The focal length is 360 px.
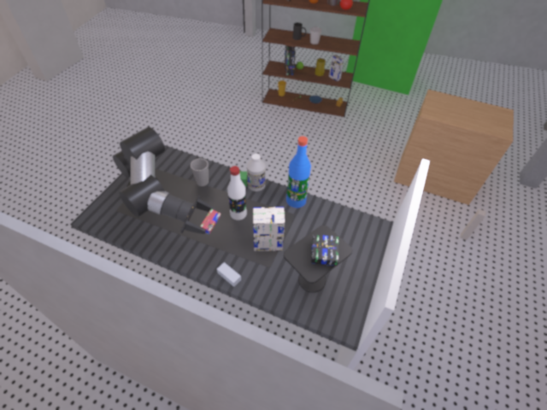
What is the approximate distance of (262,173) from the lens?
135.0 centimetres

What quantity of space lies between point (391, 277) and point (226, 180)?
79.3 cm

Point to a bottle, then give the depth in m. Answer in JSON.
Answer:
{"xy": [237, 195], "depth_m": 1.210}

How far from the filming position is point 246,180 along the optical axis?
139.5 cm

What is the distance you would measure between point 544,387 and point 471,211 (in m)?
1.07

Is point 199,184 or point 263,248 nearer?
point 263,248

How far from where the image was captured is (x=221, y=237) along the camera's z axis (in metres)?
1.27

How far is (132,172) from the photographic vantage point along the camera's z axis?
107.5 cm

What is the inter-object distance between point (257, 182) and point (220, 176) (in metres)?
0.18

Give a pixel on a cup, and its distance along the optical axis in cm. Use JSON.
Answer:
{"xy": [200, 174], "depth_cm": 135.7}

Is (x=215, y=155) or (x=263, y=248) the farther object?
(x=215, y=155)

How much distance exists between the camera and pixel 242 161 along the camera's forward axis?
265.0cm

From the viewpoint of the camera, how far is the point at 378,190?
8.173ft

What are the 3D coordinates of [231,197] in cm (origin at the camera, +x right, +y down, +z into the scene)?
(-14.4, -2.5, 122.8)

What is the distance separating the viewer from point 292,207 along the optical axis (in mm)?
1361

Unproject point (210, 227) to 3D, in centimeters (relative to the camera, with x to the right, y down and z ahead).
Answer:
(-18.7, 6.7, 107.0)

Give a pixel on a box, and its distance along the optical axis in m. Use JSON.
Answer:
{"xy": [325, 250], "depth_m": 1.006}

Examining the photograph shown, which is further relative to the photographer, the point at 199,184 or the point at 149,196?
the point at 199,184

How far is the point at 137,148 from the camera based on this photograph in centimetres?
107.1

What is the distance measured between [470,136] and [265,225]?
1570 millimetres
